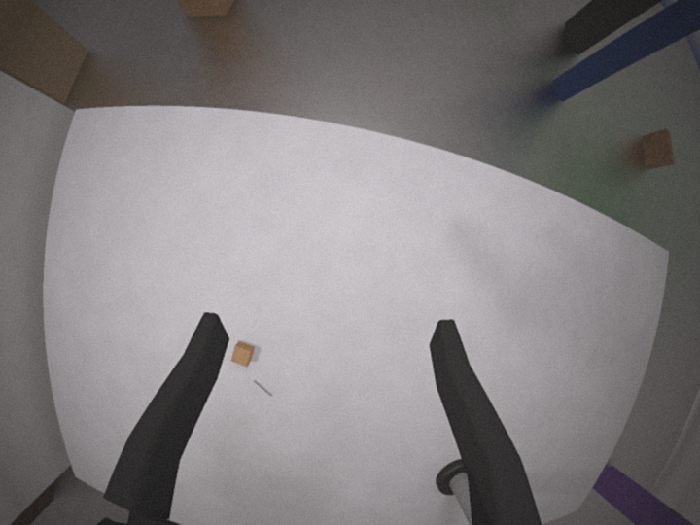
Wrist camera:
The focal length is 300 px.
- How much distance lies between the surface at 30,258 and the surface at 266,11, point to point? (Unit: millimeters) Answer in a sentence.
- Measured point to point, the surface at 30,258 and the surface at 266,11 are 1266 mm apart.
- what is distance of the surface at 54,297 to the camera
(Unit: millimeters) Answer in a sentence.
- The range from the camera to the surface at 54,297 is 370 mm.
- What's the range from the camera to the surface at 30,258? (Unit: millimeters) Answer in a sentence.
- Relative to the camera, the surface at 30,258 sits at a depth of 355 mm.
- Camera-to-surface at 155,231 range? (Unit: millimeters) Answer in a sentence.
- As far as I can tell, the surface at 155,231 is 390 mm from the camera.
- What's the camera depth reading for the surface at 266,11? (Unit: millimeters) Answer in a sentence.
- The distance between the lens and the surface at 266,11 is 942 mm.
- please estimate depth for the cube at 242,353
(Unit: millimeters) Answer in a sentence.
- The camera is separated from the cube at 242,353 by 386 mm.
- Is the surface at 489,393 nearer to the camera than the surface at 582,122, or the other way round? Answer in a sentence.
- Depth-wise, of the surface at 582,122 and the surface at 489,393, the nearer is the surface at 489,393.
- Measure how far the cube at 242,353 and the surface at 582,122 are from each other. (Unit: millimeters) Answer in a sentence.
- The estimated distance from the surface at 582,122 to the cube at 242,353 is 1770 mm.
